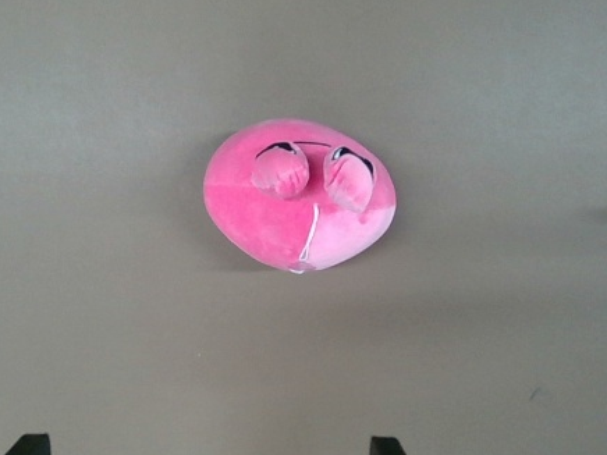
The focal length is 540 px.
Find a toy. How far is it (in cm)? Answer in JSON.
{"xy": [297, 192], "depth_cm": 45.9}
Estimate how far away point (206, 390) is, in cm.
66.1
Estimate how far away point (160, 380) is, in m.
0.66
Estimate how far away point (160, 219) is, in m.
0.62
